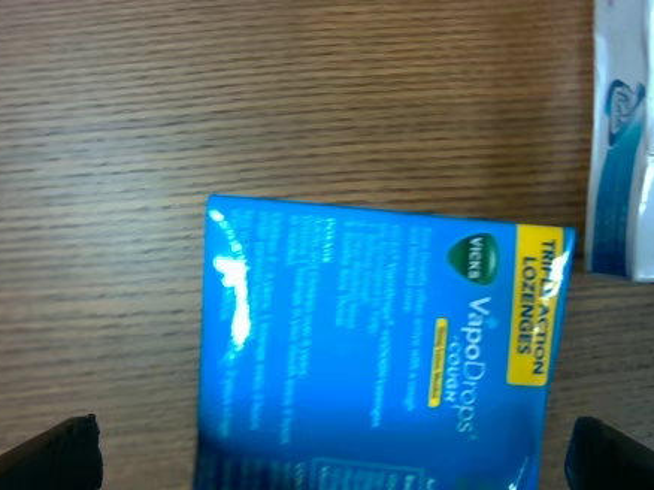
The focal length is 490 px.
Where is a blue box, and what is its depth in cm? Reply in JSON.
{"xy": [384, 312], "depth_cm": 10.2}
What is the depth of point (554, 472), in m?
0.136
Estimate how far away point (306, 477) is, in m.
0.103
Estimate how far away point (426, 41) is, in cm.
13.2
